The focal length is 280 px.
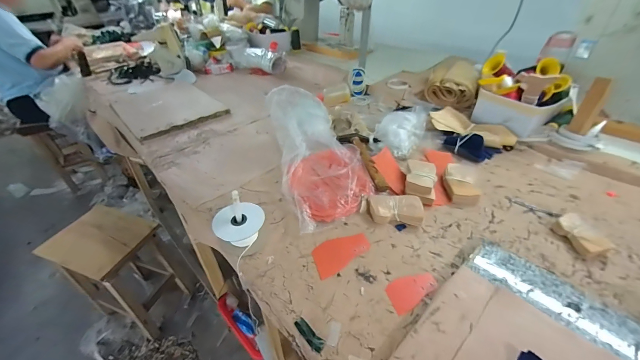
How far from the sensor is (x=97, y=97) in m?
1.151

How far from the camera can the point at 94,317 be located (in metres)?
1.131

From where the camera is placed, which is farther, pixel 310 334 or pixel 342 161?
pixel 342 161

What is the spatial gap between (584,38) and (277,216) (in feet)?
3.194

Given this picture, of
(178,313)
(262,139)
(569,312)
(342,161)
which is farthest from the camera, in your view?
(178,313)

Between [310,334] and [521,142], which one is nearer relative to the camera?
[310,334]

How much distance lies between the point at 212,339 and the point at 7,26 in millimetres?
1675

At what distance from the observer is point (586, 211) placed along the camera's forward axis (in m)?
0.577

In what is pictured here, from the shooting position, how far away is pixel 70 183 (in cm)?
172.5

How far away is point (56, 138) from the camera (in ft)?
6.164

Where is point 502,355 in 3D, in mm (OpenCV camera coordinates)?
(233, 225, 357)

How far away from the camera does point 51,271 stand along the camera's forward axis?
1.325m

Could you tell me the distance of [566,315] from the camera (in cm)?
39.5

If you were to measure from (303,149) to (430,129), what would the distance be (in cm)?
37.5

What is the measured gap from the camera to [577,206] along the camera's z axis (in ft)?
1.914

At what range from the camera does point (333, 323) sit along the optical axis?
1.360 ft

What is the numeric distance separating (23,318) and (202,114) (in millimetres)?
1150

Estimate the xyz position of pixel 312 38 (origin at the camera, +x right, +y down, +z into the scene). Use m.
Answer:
(-0.044, -0.818, 1.620)

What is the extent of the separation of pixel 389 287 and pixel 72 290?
1.542 metres

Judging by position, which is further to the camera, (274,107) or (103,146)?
(103,146)

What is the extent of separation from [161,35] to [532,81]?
138.4cm

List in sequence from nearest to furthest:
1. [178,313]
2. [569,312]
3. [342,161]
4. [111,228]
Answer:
[569,312] → [342,161] → [111,228] → [178,313]

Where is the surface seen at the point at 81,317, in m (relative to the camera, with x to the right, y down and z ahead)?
(-0.972, 0.559, 1.137)
